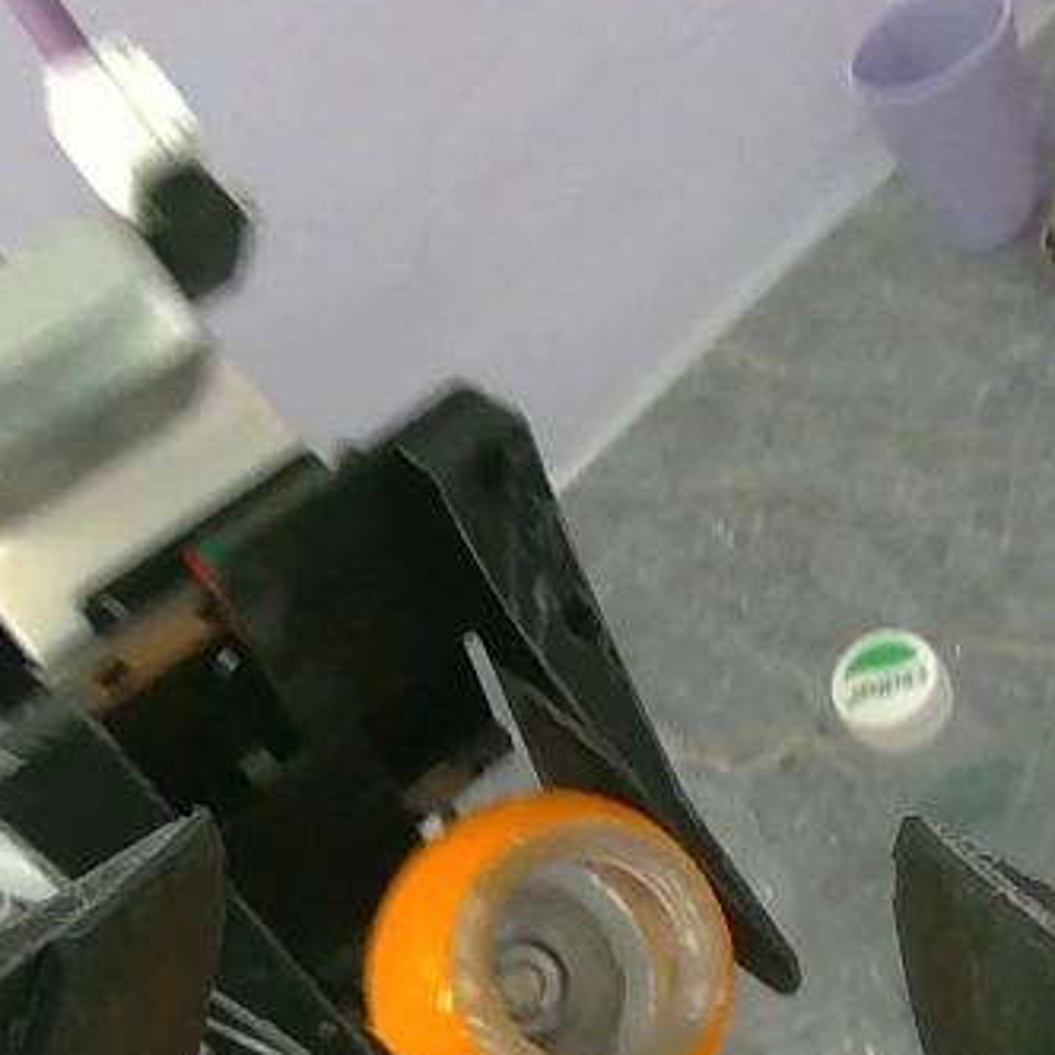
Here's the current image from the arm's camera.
Need depth of the white cap seen at <888, 687> from the camera. Report lengths in cm. Leave out the unit.
=> 35.0
How wide is the white cap seen at <888, 687> from the gripper's point of view, in cm? Leave out the unit.
=> 3.5
